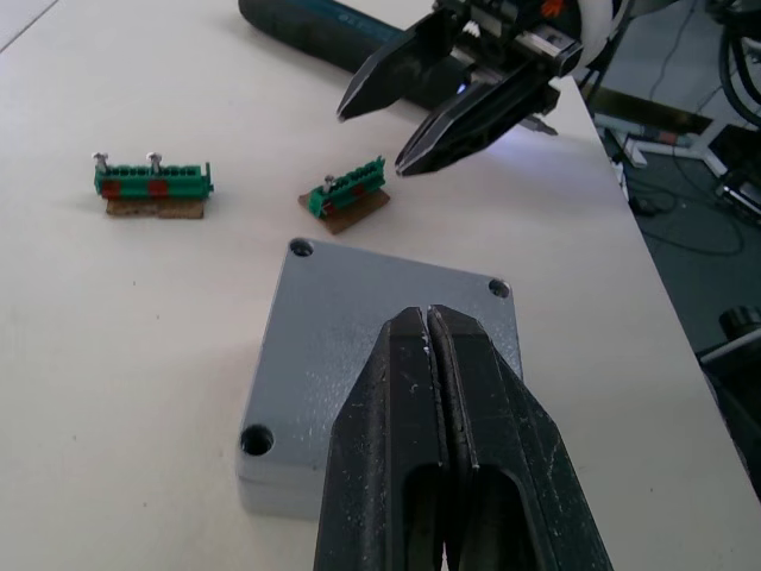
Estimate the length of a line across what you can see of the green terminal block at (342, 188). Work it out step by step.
Physical size ≈ 4.3 cm
Edge pixels: (308, 205), (383, 170)
Size in the image = sqrt((383 - 308)^2 + (205 - 170)^2) = 83 px
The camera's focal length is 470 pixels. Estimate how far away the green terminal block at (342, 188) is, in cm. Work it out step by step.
Depth = focal length * physical size / size in the image = 470 * 4.3 / 83 = 24.3 cm
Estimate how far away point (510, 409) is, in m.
0.064
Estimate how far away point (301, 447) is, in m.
0.117
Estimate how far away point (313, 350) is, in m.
0.129
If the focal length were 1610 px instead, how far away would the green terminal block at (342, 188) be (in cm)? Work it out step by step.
Depth = focal length * physical size / size in the image = 1610 * 4.3 / 83 = 83.4 cm
